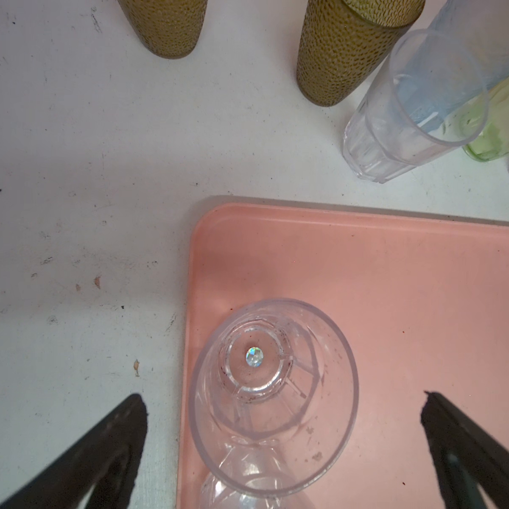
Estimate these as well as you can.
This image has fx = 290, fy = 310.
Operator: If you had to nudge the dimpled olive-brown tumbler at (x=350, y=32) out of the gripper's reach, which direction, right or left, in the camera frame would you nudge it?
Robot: Right
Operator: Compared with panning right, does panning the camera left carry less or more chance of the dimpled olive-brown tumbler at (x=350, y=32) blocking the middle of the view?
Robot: Less
